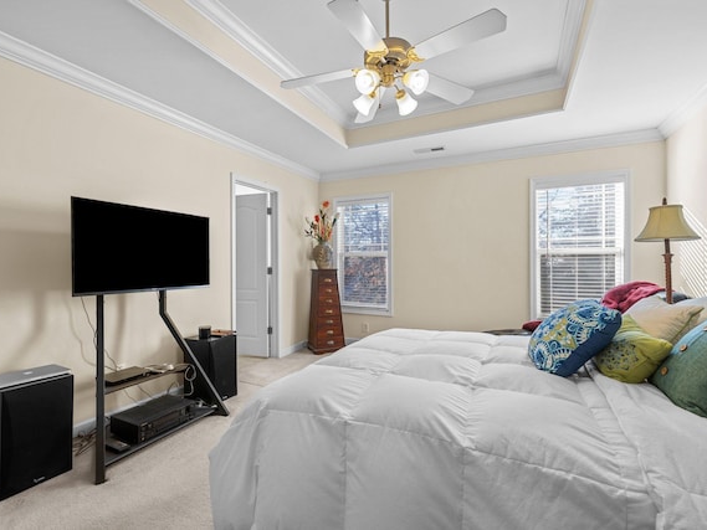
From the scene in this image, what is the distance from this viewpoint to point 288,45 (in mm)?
2734

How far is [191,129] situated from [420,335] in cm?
280

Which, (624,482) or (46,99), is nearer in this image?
(624,482)

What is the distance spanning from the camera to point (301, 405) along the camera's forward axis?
56.6 inches

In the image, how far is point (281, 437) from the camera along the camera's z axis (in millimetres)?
1395

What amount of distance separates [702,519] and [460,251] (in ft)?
12.4

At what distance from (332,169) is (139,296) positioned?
3.14 meters

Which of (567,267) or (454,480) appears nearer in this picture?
(454,480)

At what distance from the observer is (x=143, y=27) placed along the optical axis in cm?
201

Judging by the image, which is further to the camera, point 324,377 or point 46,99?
point 46,99

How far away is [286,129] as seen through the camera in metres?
3.61

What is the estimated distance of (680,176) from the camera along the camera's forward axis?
3453 mm

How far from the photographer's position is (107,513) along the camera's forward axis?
1.75m

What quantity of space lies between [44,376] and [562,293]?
4.68m

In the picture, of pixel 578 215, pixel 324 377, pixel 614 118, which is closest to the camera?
pixel 324 377

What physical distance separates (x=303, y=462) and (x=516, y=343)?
1.50 meters

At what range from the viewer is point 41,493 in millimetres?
1891

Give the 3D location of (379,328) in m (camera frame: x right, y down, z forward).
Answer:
(0.36, 0.89, 5.06)

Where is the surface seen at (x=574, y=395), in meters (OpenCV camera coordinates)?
(0.86, 0.51, 1.44)

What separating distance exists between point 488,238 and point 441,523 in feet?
12.3

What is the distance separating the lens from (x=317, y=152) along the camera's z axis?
435 cm

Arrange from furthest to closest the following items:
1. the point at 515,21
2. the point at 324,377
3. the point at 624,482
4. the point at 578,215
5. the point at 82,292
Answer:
1. the point at 578,215
2. the point at 515,21
3. the point at 82,292
4. the point at 324,377
5. the point at 624,482

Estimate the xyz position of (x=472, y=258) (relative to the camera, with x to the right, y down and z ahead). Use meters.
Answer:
(1.46, -0.08, 4.51)
